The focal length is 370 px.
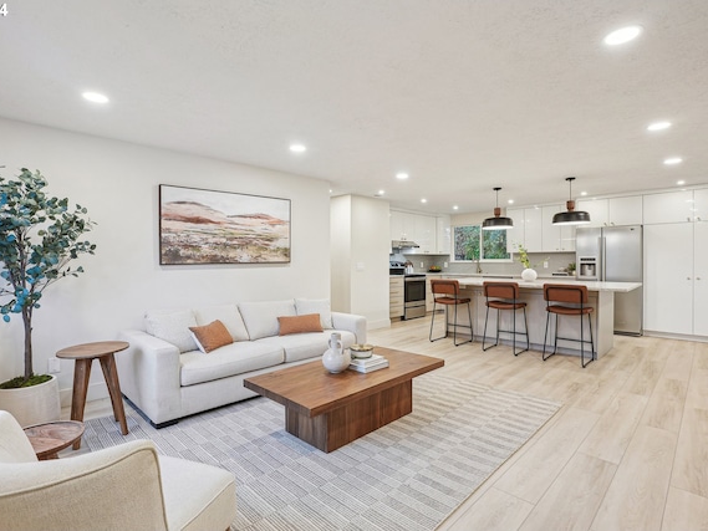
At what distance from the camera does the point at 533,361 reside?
4712mm

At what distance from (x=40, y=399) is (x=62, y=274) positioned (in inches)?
37.3

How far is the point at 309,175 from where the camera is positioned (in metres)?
5.01

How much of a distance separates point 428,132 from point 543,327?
344 cm

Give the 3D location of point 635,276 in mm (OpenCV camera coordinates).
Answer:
(4616, 183, 6108)

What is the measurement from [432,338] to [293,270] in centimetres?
256

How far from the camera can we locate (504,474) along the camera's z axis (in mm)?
2246

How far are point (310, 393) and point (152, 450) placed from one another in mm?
1440

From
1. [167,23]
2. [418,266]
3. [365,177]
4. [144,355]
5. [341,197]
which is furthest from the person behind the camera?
[418,266]

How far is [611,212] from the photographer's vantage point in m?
6.41

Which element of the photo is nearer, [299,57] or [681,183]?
[299,57]

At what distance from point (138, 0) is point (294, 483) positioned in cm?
259

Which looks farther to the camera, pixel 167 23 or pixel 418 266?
pixel 418 266

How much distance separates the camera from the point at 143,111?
2.84 metres

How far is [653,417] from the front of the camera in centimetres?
303

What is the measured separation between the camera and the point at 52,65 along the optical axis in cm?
217

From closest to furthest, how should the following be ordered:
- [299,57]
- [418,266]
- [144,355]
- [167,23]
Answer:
[167,23] < [299,57] < [144,355] < [418,266]

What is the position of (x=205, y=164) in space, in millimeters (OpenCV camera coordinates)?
(-1650, -1123, 4082)

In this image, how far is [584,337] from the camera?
4.85m

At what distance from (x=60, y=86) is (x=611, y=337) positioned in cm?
655

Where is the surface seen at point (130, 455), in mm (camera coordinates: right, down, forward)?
(-564, 479, 920)

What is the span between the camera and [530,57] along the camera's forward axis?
212 cm
